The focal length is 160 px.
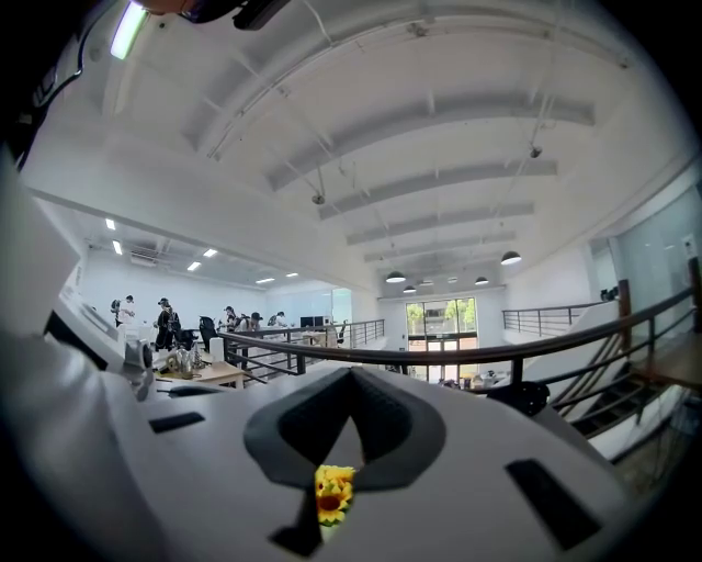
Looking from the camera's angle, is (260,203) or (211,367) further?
(260,203)

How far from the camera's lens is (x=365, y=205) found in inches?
128.75

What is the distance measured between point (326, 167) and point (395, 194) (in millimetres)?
1416

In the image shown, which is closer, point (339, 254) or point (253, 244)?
point (253, 244)

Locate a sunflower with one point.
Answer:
(332,491)

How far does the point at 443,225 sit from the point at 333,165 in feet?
9.64

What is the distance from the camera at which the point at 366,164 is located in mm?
2498

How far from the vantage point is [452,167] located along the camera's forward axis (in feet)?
8.07

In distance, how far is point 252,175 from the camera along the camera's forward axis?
2.25m

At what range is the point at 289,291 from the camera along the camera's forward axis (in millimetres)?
5219

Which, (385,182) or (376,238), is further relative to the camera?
(376,238)

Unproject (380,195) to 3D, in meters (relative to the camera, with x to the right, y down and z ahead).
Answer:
(0.543, -1.740, 3.131)

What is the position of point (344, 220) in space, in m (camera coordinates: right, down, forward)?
(-0.200, -1.478, 3.841)

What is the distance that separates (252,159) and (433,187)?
3142mm

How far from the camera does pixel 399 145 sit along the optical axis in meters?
2.15

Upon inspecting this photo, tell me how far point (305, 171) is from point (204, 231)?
173.1 cm

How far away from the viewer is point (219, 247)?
2.05 m

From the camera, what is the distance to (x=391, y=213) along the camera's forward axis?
3773 mm
